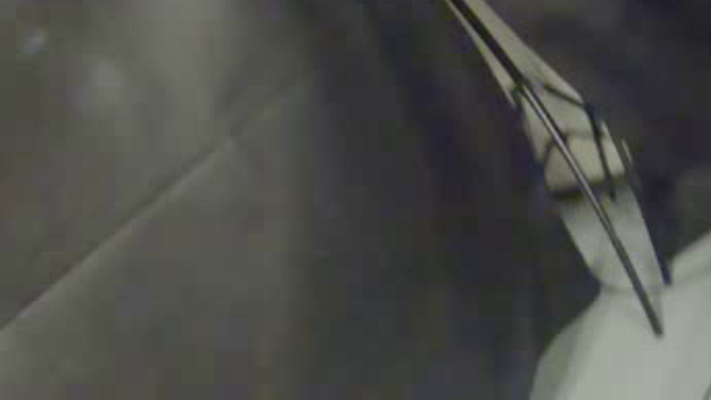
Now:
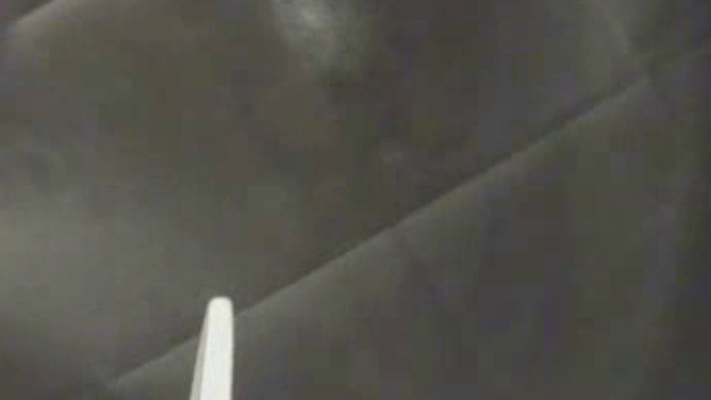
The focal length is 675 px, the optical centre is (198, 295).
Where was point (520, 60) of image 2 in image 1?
[97, 155]
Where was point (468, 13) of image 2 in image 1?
[43, 123]
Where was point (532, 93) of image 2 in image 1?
[113, 182]
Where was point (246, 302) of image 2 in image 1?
out of view
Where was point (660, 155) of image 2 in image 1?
[263, 207]
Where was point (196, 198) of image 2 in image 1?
out of view
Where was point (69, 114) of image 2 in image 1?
out of view
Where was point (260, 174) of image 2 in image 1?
out of view
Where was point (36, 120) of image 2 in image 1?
out of view
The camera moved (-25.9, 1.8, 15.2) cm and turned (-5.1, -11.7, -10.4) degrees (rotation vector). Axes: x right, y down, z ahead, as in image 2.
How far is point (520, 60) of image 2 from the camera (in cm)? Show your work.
In image 1: (97, 155)
Lens distortion: too large to triangulate
Depth by eye ≈ 61.7 cm
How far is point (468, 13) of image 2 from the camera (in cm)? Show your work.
In image 1: (43, 123)
Lens distortion: too large to triangulate
Depth by eye ≈ 60.8 cm
